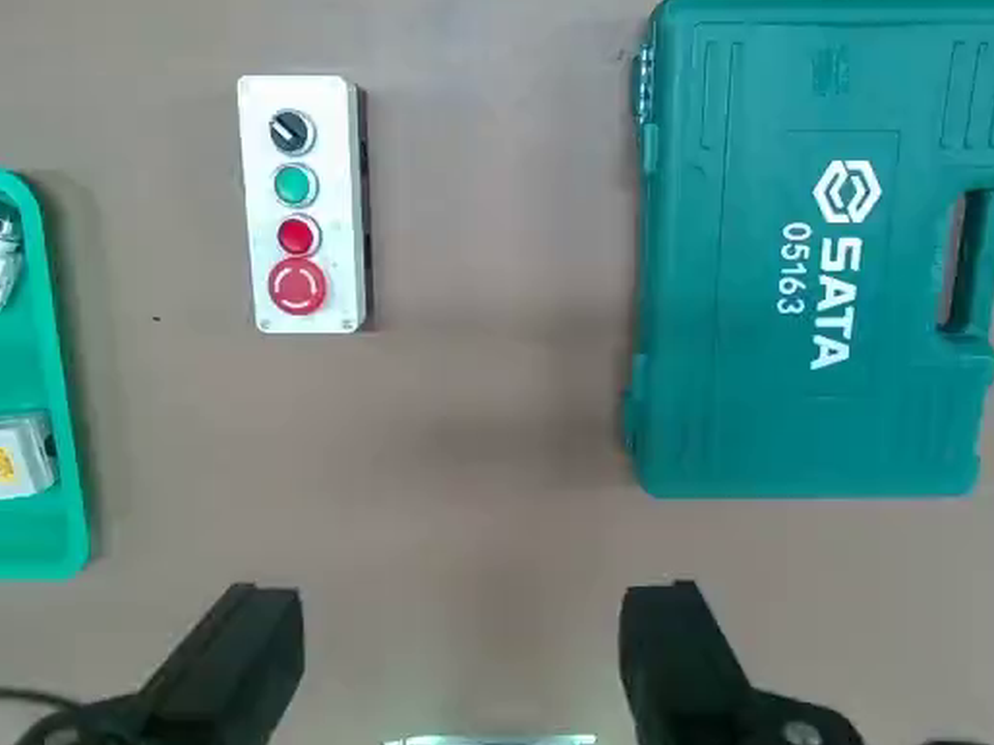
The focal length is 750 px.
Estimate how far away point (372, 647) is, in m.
0.666
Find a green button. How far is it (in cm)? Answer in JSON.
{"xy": [296, 184], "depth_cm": 48.8}
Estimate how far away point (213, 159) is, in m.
0.555
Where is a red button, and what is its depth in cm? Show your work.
Location: (296, 281)
Edge pixels: (269, 286), (325, 286)
Apparent size = 325 - 269 = 56 px
Actual size ~ 3.6 cm
Depth = focal length * actual size / apparent size = 750 * 3.6 / 56 = 48.2 cm
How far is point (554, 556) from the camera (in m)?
0.641
